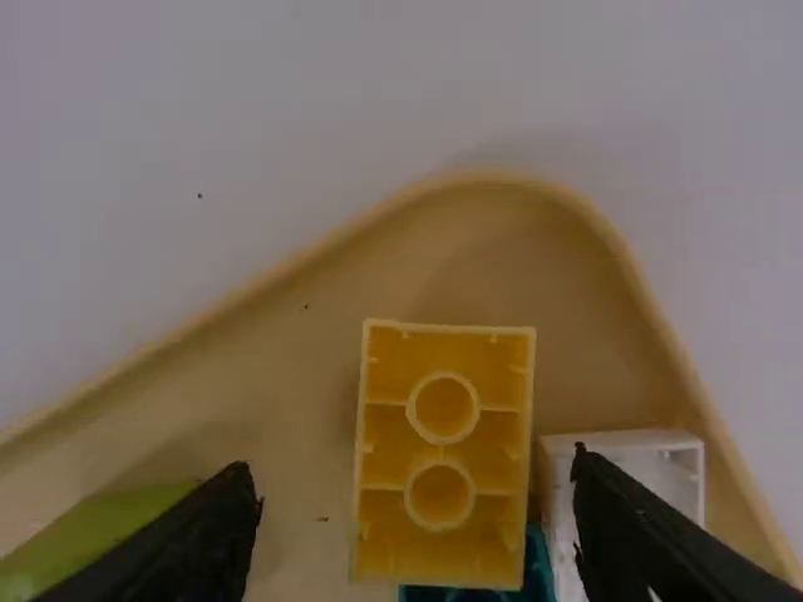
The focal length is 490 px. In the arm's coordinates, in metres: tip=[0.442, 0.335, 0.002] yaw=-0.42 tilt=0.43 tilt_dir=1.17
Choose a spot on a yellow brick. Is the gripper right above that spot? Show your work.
Yellow brick: at (443, 422)
Spot straight below the gripper: (414, 483)
Error right in the picture ≈ 0.005 m
Error up in the picture ≈ 0.012 m
Picture right, in the arm's axes = (cos(yaw), sin(yaw)) = (cos(-0.42), sin(-0.42)) = (0.913, -0.408)
Picture up, in the arm's axes = (-sin(yaw), cos(yaw)) = (0.408, 0.913)
Move = error right * picture right + error up * picture up = 0.005 * (0.913, -0.408) + 0.012 * (0.408, 0.913) = (0.009, 0.009) m
Goal = tip + move = (0.442, 0.335) + (0.009, 0.009) = (0.451, 0.344) m
Distance to move = sqrt(0.009^2 + 0.009^2) = 0.013 m
Lined up (within 0.02 m)? 0.013 < 0.02, so yes
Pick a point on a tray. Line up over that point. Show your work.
Tray: at (627, 282)
Spot straight below the gripper: (414, 483)
Error right in the picture ≈ 0.049 m
Error up in the picture ≈ 0.039 m
Picture right, in the arm's axes = (cos(yaw), sin(yaw)) = (cos(-0.42), sin(-0.42)) = (0.913, -0.408)
Picture up, in the arm's axes = (-sin(yaw), cos(yaw)) = (0.408, 0.913)
Move = error right * picture right + error up * picture up = 0.049 * (0.913, -0.408) + 0.039 * (0.408, 0.913) = (0.061, 0.016) m
Goal = tip + move = (0.442, 0.335) + (0.061, 0.016) = (0.503, 0.351) m
Distance to move = sqrt(0.061^2 + 0.016^2) = 0.063 m
Lined up before moving (within 0.02 m)? 0.063 >= 0.02, so no
